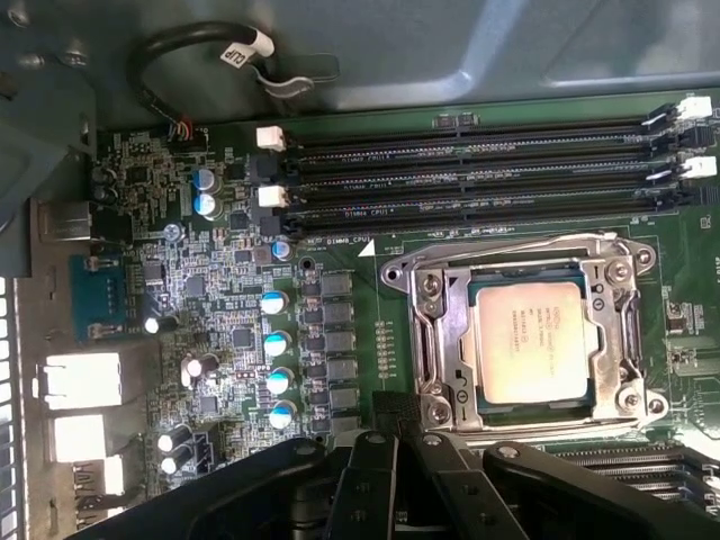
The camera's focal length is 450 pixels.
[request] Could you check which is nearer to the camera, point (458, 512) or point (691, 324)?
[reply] point (458, 512)
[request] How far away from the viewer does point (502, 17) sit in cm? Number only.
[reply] 11.8
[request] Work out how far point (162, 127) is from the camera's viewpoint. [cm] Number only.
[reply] 16.7
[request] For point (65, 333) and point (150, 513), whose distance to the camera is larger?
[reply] point (65, 333)
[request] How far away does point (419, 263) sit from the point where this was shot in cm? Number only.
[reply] 16.3
